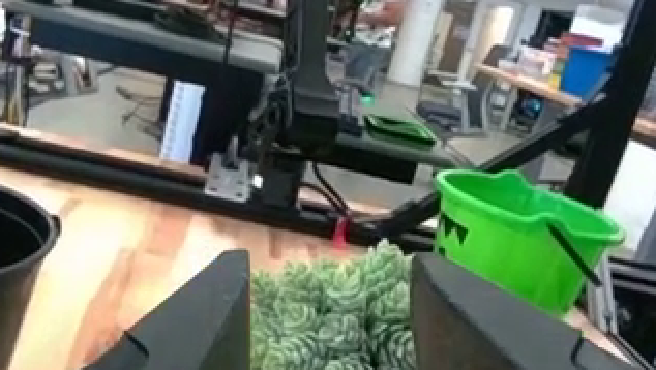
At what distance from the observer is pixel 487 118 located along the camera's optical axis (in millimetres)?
4781

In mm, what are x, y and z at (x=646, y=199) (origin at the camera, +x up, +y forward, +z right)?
(-57, 2823, 1284)

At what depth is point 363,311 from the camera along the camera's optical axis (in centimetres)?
32.1

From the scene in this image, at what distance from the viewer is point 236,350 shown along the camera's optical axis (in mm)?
83

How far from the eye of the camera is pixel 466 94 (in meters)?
4.76

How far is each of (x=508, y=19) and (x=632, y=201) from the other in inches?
87.97

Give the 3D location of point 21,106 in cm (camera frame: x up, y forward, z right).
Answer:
(14.7, 120.4, -57.3)

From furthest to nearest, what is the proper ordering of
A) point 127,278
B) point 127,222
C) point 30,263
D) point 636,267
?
1. point 636,267
2. point 127,222
3. point 127,278
4. point 30,263

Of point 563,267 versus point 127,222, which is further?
point 127,222

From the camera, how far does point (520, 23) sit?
475.6 cm

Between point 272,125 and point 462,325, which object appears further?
point 272,125

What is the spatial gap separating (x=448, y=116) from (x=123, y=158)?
4.01 metres

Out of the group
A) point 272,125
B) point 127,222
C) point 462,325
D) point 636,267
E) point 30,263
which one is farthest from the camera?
point 636,267

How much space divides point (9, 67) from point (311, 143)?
2.325ft

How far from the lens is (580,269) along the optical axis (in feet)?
1.89

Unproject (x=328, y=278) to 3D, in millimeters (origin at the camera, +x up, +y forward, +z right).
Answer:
(-47, 339, -1)

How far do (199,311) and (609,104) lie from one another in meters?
0.81

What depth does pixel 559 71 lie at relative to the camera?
10.402ft

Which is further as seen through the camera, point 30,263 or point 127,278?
point 127,278

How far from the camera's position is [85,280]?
0.53 metres

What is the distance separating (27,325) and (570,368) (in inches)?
17.65

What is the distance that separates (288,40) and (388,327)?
518 mm

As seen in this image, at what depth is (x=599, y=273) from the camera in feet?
2.61
